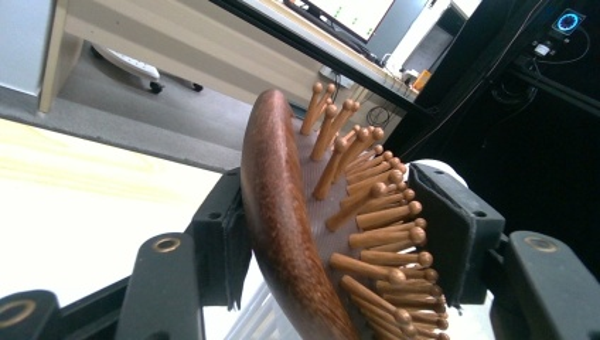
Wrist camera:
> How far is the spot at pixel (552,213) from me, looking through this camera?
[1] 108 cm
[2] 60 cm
[1] 108 cm
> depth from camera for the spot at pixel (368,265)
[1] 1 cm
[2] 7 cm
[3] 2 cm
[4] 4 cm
[2] 7 cm
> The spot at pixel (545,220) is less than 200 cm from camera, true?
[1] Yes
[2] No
[1] Yes
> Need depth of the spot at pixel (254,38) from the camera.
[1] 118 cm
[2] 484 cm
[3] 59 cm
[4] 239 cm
[1] 118 cm
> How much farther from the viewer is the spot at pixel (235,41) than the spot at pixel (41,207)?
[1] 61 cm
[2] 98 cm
[2] 98 cm
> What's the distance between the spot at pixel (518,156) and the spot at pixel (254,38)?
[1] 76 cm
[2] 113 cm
[2] 113 cm
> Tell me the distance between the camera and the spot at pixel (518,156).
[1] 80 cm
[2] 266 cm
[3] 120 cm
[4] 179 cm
[3] 120 cm
